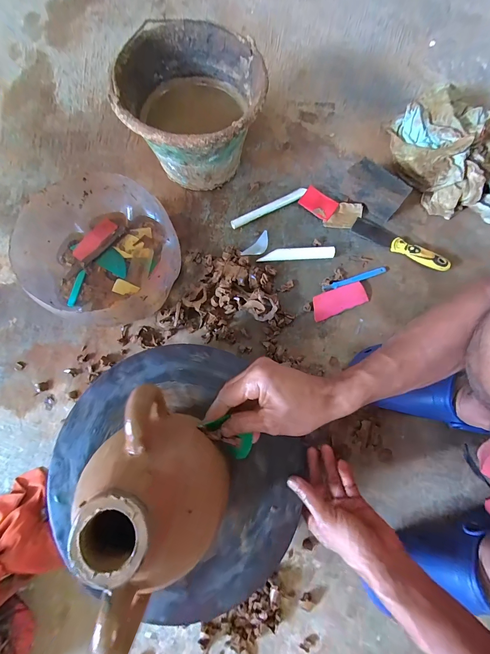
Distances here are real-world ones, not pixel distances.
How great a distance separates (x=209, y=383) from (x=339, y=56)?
87.7 centimetres

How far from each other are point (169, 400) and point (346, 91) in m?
0.747

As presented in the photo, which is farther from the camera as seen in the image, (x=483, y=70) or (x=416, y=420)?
(x=483, y=70)

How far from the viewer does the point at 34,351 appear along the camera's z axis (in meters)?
0.515

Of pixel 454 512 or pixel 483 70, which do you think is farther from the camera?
pixel 483 70

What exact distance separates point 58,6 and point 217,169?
2.411 ft

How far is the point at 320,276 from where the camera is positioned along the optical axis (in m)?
0.547

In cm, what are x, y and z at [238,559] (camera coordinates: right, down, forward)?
(-0.8, 29.6, 36.3)

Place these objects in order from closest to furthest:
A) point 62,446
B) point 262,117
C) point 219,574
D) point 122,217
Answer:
1. point 219,574
2. point 62,446
3. point 122,217
4. point 262,117

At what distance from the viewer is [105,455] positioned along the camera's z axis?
0.262 meters

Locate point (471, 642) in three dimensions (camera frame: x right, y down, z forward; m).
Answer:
(0.207, 0.289, 0.260)

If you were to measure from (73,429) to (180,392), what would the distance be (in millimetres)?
156

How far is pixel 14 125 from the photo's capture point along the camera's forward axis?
2.126 feet

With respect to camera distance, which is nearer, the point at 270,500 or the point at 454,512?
the point at 270,500

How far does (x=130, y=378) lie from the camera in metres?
0.419

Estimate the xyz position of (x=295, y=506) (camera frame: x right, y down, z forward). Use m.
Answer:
(0.067, 0.239, 0.380)

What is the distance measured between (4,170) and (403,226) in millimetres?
853

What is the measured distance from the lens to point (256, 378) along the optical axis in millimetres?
297

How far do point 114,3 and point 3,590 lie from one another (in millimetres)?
1287

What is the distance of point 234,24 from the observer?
2.626 ft

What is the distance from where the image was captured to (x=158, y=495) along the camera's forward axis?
0.233 m

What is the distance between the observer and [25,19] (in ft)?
2.481

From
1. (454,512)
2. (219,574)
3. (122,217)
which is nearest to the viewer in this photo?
(219,574)
